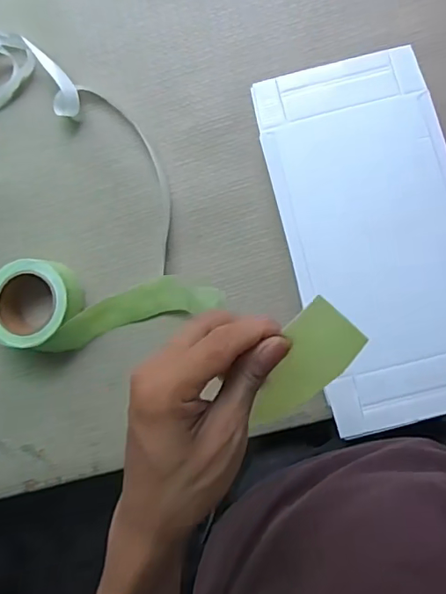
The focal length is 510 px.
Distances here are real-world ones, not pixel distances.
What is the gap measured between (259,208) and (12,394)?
414mm

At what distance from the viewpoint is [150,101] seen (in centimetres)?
69.4

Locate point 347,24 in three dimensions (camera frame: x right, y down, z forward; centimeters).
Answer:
(17.7, -38.7, 65.7)

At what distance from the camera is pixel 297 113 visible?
1.868ft

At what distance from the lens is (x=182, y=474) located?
0.889ft

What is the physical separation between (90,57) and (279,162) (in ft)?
1.119

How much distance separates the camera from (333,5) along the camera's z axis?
0.659m

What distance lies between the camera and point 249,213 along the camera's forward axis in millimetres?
686

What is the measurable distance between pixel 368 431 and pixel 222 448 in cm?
33.2

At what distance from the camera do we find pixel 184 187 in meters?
0.689

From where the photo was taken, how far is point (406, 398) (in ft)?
1.812

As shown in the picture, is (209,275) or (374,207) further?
(209,275)

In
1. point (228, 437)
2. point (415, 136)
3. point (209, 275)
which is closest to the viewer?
point (228, 437)

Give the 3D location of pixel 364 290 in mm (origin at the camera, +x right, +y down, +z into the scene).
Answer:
(161, -9, 559)

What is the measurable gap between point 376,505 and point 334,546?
5.3cm

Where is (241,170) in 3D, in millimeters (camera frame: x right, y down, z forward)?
(27, -178, 687)

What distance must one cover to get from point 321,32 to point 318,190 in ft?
0.900

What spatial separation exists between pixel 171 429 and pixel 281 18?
2.061ft

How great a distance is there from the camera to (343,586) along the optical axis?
1.089 feet

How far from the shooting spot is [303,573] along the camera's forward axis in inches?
13.80

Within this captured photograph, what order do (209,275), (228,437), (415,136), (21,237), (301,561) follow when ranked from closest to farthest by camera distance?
1. (228,437)
2. (301,561)
3. (415,136)
4. (209,275)
5. (21,237)

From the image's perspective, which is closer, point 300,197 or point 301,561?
point 301,561

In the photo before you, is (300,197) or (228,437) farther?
(300,197)
